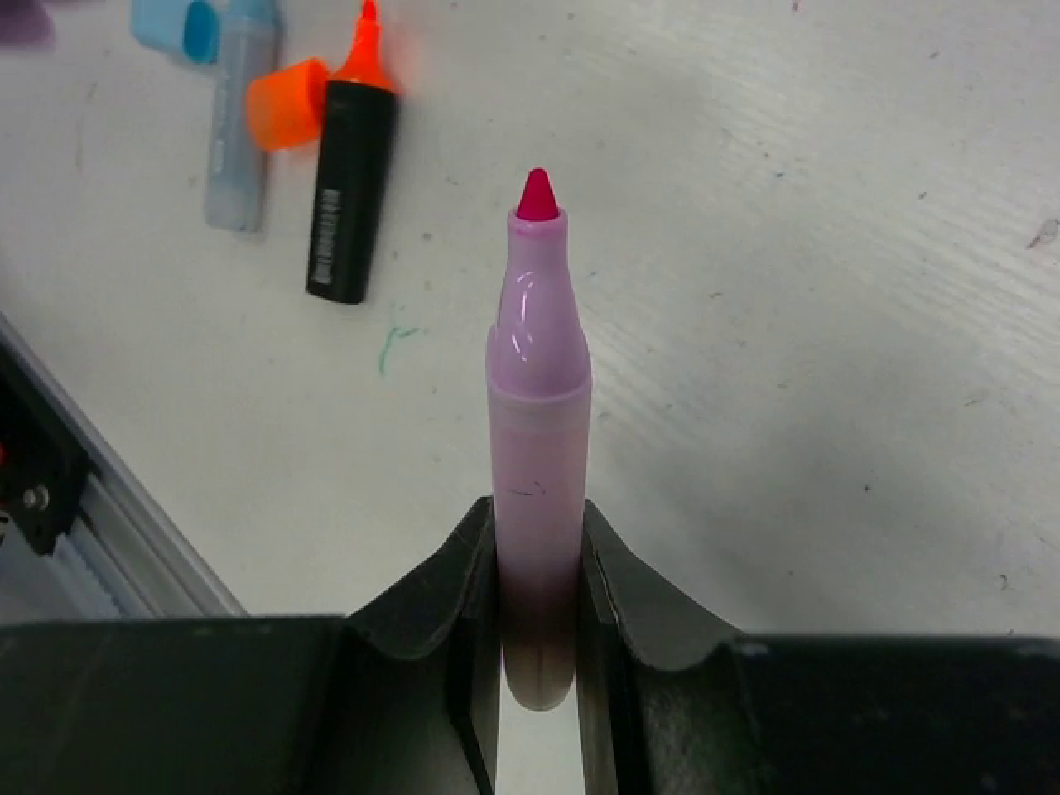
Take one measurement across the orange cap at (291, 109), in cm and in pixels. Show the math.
Real span ≈ 2.5 cm
Edge pixels: (279, 72), (302, 143)
Span in the image = √((302 - 279)² + (143 - 72)²) = 75 px
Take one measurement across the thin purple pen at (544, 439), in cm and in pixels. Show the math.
Real span ≈ 1.4 cm
Edge pixels: (490, 442), (586, 437)
Span in the image = √((586 - 490)² + (442 - 437)²) = 96 px
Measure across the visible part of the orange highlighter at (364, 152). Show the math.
Real span ≈ 2.4 cm
Edge pixels: (320, 148), (389, 155)
Span in the image = √((389 - 320)² + (155 - 148)²) = 69 px
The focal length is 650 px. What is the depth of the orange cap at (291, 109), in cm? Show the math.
Distance from the camera = focal length · real span / span in the image = 650 · 2.5 / 75 = 21.7 cm
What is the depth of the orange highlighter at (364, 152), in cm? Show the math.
Distance from the camera = focal length · real span / span in the image = 650 · 2.4 / 69 = 22.6 cm
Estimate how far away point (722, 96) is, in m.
0.17
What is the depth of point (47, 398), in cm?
35.4
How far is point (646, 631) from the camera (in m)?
0.07
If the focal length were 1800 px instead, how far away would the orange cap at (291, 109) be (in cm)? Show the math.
Distance from the camera = focal length · real span / span in the image = 1800 · 2.5 / 75 = 60.0 cm
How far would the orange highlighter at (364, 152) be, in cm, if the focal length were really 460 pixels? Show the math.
Distance from the camera = focal length · real span / span in the image = 460 · 2.4 / 69 = 16.0 cm
